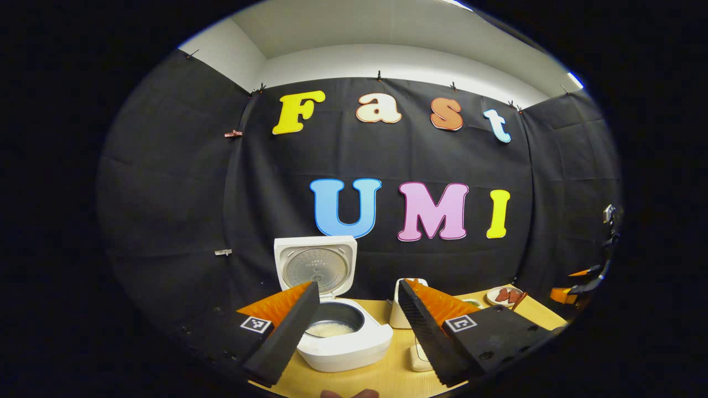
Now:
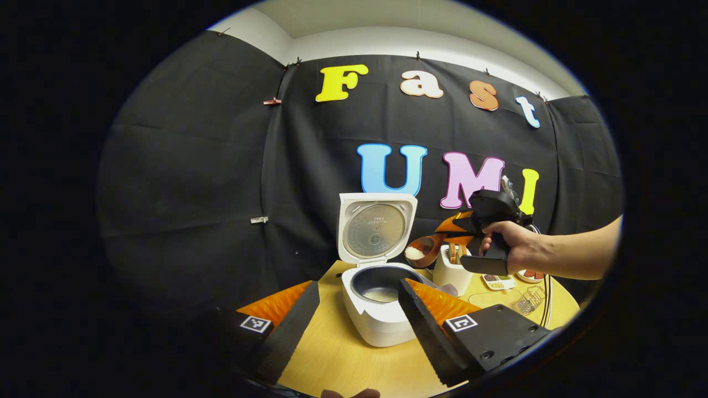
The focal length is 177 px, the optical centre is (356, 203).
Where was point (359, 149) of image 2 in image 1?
[312, 185]
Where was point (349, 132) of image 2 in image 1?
[303, 168]
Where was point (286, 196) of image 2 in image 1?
[247, 230]
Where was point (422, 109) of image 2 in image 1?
[377, 137]
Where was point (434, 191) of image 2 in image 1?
[391, 225]
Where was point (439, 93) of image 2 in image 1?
[397, 117]
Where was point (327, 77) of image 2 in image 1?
[285, 106]
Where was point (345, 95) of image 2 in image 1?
[300, 126]
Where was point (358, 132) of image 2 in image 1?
[311, 167]
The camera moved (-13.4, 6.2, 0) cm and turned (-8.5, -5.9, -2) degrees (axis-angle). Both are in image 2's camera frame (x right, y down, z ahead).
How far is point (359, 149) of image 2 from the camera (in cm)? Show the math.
Same point in image 1: (312, 185)
Lens distortion: too large to triangulate
Depth ≈ 79.9 cm
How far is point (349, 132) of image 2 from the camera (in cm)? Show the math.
Same point in image 1: (303, 168)
Lens distortion: too large to triangulate
Depth ≈ 79.6 cm
